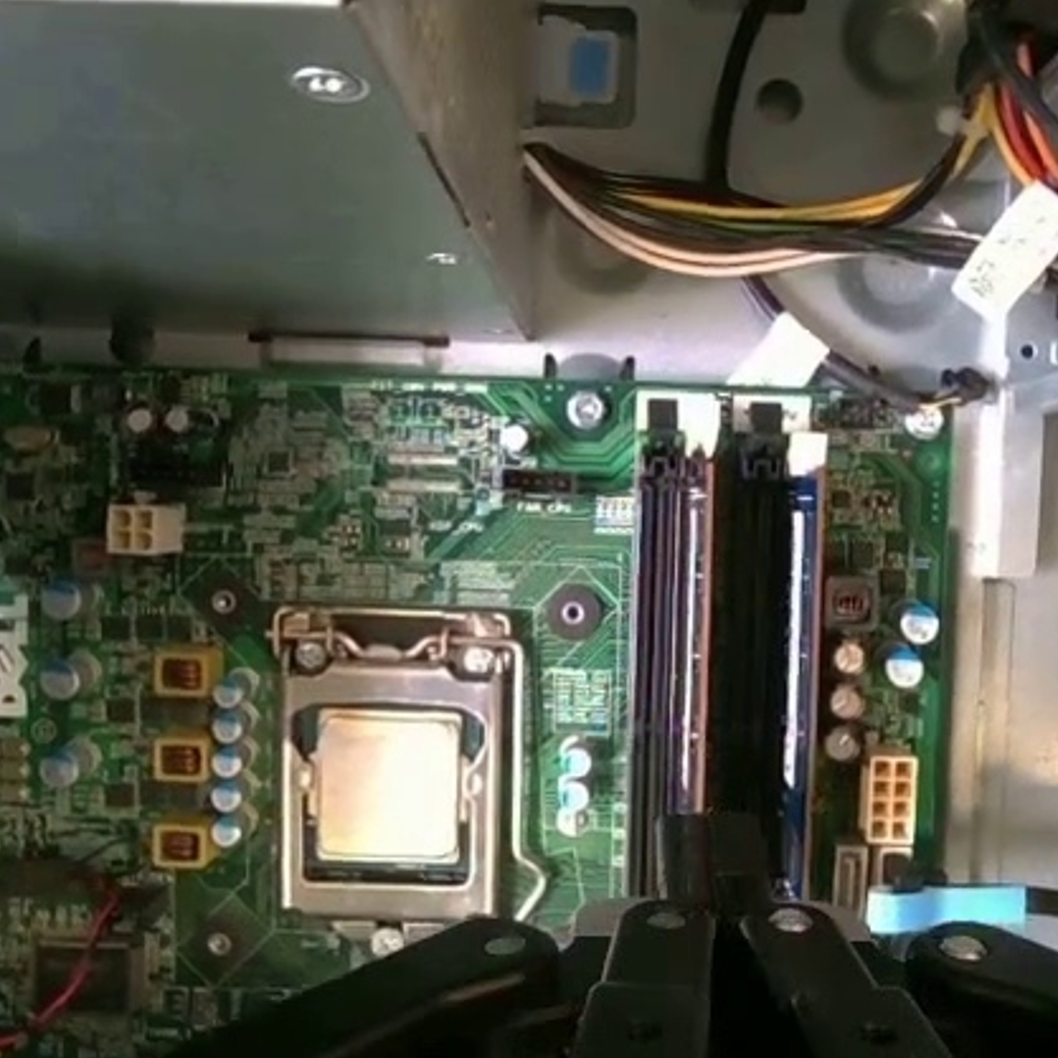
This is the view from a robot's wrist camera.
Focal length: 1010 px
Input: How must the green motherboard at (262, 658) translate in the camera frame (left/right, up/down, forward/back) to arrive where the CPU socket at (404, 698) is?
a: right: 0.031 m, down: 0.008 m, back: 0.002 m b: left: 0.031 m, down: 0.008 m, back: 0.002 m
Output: a
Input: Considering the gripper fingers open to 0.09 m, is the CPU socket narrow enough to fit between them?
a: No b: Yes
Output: b
